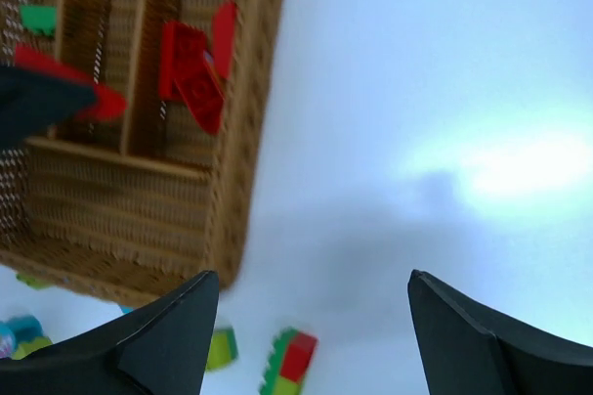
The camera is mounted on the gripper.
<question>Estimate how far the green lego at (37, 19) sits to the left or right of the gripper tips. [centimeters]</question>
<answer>left: 26 centimeters</answer>
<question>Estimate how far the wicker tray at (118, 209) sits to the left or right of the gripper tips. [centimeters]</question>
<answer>left: 20 centimeters</answer>
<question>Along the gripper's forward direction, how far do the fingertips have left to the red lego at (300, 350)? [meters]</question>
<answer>0.05 meters</answer>
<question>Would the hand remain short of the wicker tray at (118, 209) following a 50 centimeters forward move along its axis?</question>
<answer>no</answer>
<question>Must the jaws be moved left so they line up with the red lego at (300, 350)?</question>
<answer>yes</answer>
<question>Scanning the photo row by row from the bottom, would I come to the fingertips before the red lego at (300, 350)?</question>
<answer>no</answer>
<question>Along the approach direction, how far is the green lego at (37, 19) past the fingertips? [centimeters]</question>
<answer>31 centimeters</answer>
